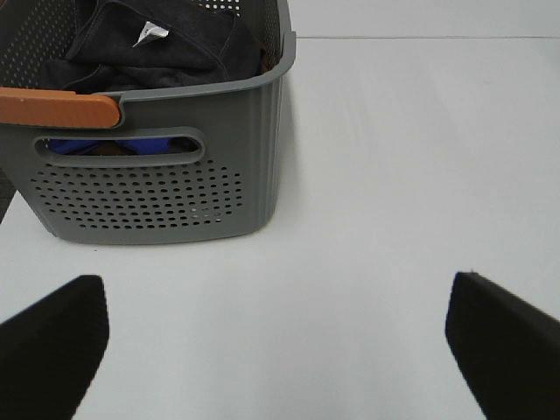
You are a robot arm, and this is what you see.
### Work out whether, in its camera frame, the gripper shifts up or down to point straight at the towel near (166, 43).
up

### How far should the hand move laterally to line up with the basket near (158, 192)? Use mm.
left by 98

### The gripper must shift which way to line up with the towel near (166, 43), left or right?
left

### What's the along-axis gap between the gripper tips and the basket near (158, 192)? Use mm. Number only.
243

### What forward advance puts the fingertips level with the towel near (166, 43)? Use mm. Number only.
380

